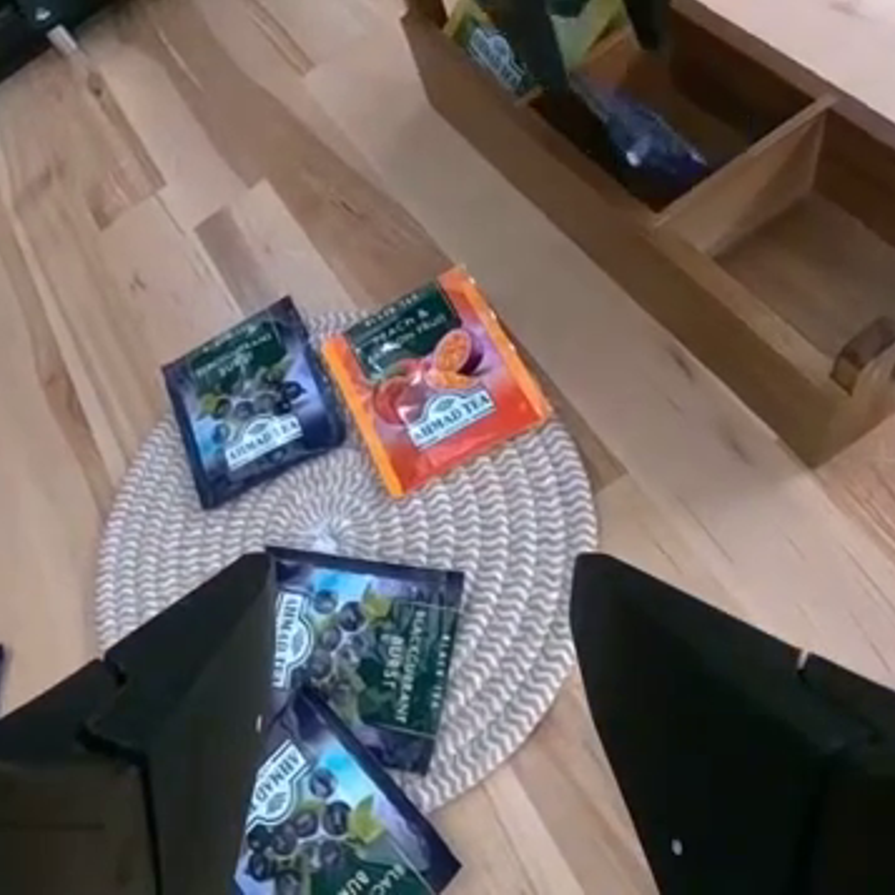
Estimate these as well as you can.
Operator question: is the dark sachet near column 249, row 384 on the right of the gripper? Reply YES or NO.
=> NO
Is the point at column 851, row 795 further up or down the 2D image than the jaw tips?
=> down
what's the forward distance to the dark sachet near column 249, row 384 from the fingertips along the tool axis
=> 0.229m
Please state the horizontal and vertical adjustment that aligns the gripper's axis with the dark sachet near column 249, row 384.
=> left 0.056m, then down 0.040m
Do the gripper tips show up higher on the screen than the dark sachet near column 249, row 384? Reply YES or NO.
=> NO
